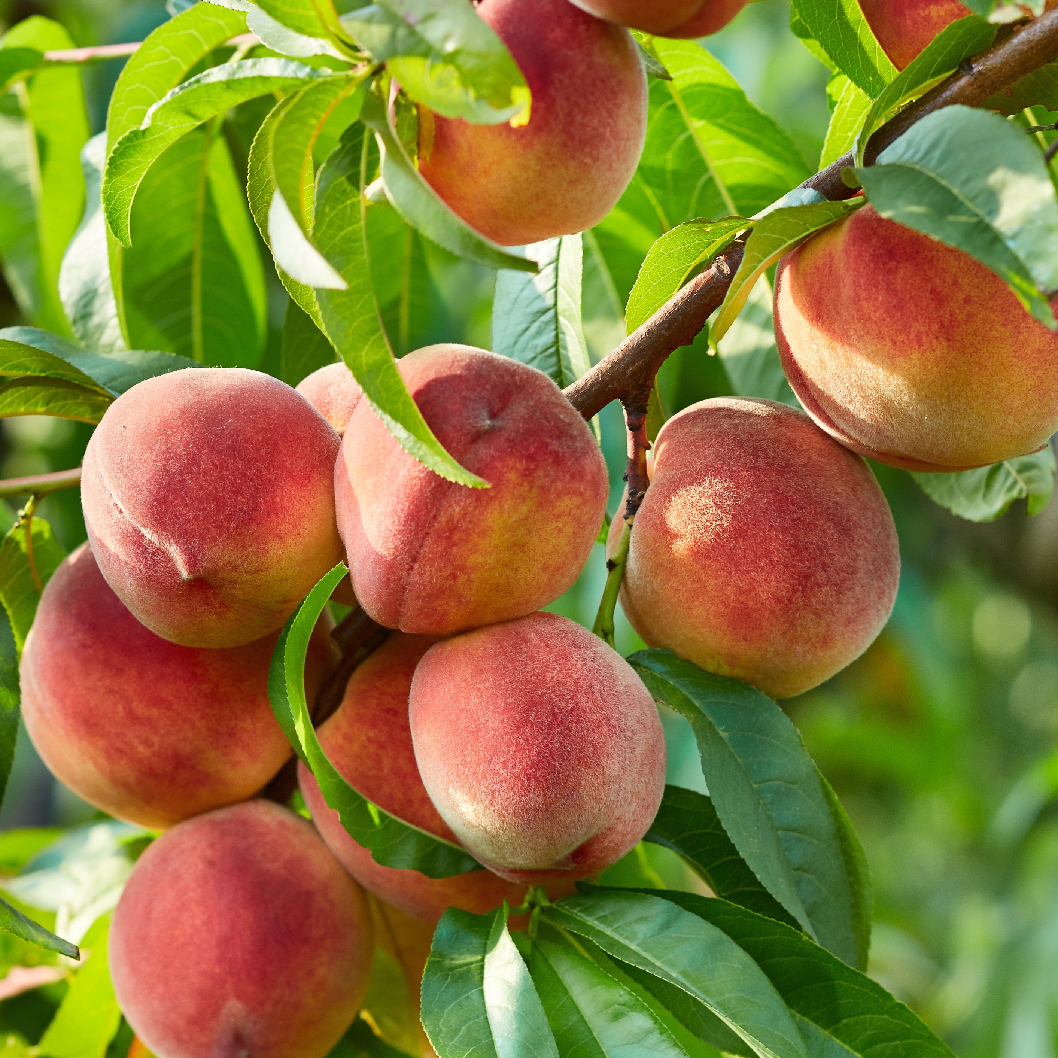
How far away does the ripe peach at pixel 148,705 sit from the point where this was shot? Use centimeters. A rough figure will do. 46 centimeters
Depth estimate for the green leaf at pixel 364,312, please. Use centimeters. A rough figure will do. 37 centimeters
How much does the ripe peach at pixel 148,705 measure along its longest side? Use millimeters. 74 millimeters
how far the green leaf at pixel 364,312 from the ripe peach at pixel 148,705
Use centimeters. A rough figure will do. 14 centimeters
